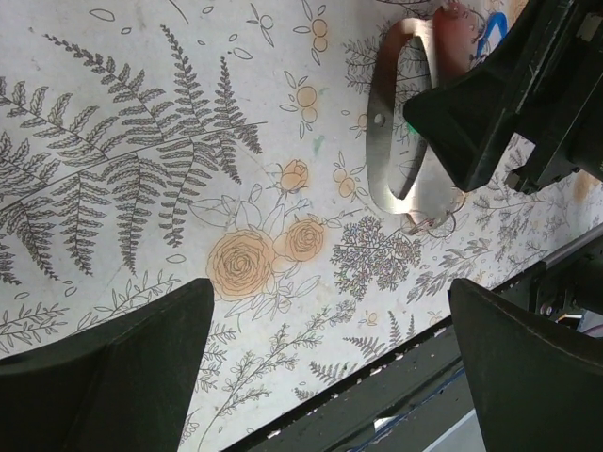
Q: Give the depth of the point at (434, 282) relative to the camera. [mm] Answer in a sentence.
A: In this image, the depth of the point at (434, 282) is roughly 322 millimetres.
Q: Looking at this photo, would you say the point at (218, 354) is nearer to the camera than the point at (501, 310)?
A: No.
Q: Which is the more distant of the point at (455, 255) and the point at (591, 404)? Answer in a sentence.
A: Comparing how far the point at (455, 255) and the point at (591, 404) are from the camera, the farther is the point at (455, 255).
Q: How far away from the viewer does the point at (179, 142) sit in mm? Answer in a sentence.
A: The estimated depth of the point at (179, 142) from the camera is 196 millimetres.
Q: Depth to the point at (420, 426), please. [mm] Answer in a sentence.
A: In this image, the depth of the point at (420, 426) is roughly 355 millimetres.
